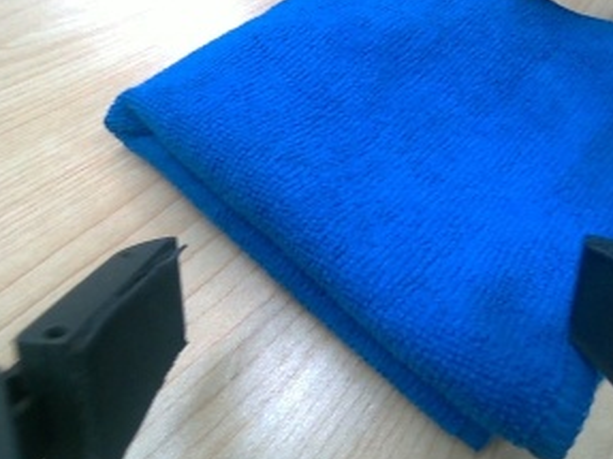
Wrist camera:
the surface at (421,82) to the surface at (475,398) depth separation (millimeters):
44
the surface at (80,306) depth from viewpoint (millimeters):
69
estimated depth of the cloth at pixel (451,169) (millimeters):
125
